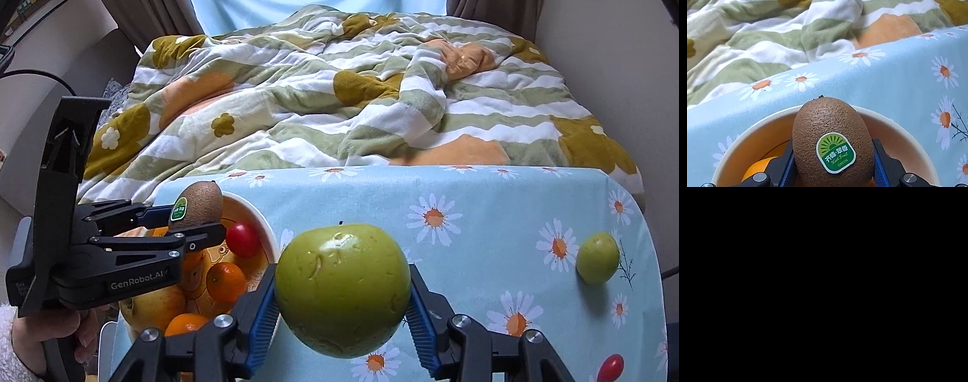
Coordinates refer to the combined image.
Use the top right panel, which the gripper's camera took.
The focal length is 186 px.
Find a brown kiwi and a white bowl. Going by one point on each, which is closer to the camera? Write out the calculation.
Brown kiwi: at (832, 146), depth ≈ 9.1 cm
White bowl: at (907, 136), depth ≈ 14.9 cm
Comparison: 9.1 < 14.9
Closer: brown kiwi
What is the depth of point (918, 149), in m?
0.146
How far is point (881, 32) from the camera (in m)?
0.449
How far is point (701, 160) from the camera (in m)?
0.144
